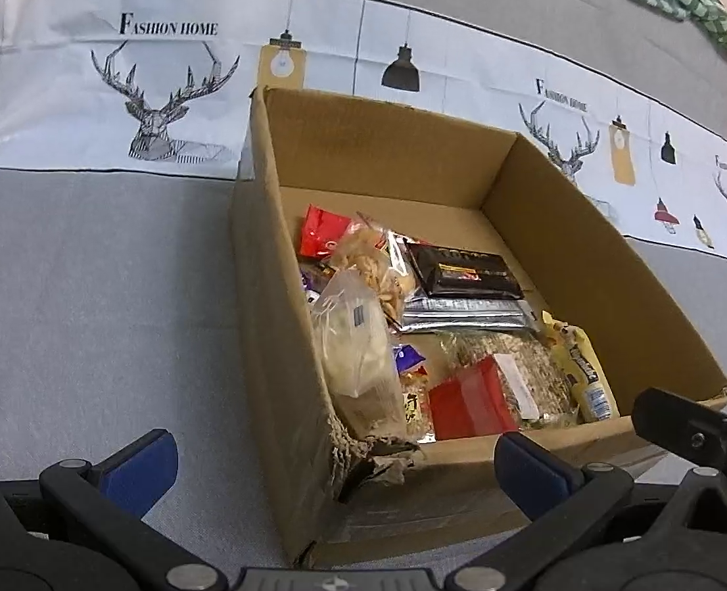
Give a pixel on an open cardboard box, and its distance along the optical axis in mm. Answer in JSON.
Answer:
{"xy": [273, 338], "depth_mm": 237}

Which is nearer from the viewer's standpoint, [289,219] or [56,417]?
[56,417]

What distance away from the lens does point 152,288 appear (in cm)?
35.3

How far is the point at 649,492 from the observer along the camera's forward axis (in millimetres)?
82

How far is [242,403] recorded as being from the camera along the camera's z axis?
30.5 centimetres

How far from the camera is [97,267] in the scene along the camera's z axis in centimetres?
35.0

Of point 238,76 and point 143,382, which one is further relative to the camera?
point 238,76

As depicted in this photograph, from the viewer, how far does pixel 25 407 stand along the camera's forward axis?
0.243 meters

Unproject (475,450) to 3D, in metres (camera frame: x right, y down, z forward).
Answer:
(0.042, 0.057, 0.174)

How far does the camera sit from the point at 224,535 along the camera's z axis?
0.235 m

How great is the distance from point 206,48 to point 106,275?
34.6 centimetres

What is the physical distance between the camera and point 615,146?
0.787 metres

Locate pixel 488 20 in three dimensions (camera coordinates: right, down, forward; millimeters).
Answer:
(196, -423, 650)

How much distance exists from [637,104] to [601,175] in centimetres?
20.9

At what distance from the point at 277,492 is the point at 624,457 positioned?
19.1cm

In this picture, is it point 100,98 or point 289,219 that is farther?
point 100,98

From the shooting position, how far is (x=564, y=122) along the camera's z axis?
2.426ft

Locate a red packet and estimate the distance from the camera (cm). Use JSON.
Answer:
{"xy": [474, 400], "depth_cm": 29.0}

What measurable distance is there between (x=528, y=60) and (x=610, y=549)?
31.16 inches
